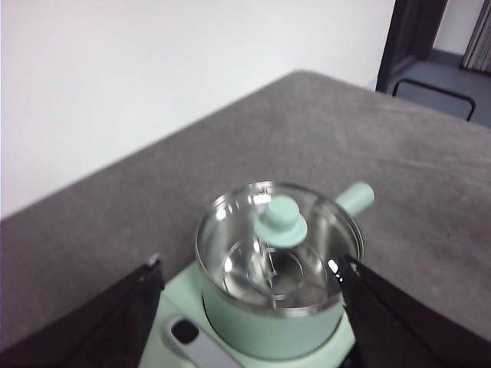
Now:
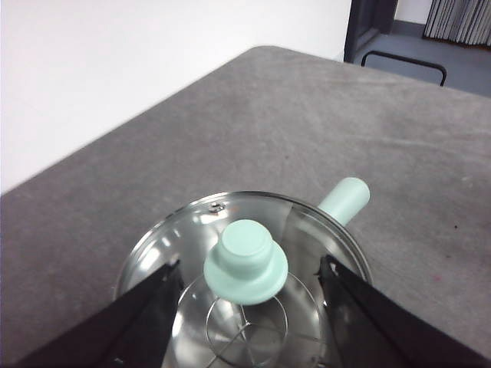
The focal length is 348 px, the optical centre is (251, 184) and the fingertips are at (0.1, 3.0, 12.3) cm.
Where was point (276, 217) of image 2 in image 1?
[302, 203]
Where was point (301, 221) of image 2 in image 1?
[320, 209]
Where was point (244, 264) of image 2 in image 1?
[280, 221]
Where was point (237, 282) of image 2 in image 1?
[273, 233]
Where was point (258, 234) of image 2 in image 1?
[291, 206]
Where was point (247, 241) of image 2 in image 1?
[284, 208]
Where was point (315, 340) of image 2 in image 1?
[320, 287]
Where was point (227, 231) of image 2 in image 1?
[272, 202]
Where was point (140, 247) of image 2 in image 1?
[215, 207]
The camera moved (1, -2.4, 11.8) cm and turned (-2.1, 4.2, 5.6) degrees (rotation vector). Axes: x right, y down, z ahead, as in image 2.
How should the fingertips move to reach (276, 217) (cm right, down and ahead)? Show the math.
In image 1: (302, 203)
Lens distortion: small
Without the rotation = (302, 203) rotated by (2.1, -4.2, -5.6) degrees = (277, 186)
Disparity in y = 186 - 217 = -31 px
Pixels from centre = 186 - 184 = 2 px
Depth = (focal length * move down - pixels from centre * move ahead) / disparity = (348 * (-2.4) - 2 * 11.8) / (-31) = (-835.2 - 23.6) / (-31) = -858.8 / (-31) = 27.7 cm
Right of the camera = (x - centre x) * depth / focal length = (276 - 251) * 27.7 / 348 = 2.0 cm
Down from the camera = (y - centre y) * depth / focal length = (217 - 184) * 27.7 / 348 = 2.6 cm
Offset = (right, down, depth) - fingertips = (2.0, 2.6, 27.7) - (0.1, 3.0, 12.3) = (1.9, -0.4, 15.4) cm
Between the fingers? no
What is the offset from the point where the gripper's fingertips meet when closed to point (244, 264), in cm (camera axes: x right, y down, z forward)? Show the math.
In image 1: (280, 221)
Lens distortion: small
Without the rotation = (280, 221) rotated by (2.1, -4.2, -5.6) degrees = (257, 206)
Disparity in y = 206 - 264 = -58 px
Pixels from centre = 206 - 184 = 22 px
Depth = (focal length * move down - pixels from centre * move ahead) / disparity = (348 * (-2.4) - 22 * 11.8) / (-58) = (-835.2 - 259.6) / (-58) = -1094.8 / (-58) = 18.9 cm
Right of the camera = (x - centre x) * depth / focal length = (244 - 251) * 18.9 / 348 = -0.4 cm
Down from the camera = (y - centre y) * depth / focal length = (264 - 184) * 18.9 / 348 = 4.3 cm
Offset = (right, down, depth) - fingertips = (-0.4, 4.3, 18.9) - (0.1, 3.0, 12.3) = (-0.5, 1.3, 6.6) cm
Between the fingers? no
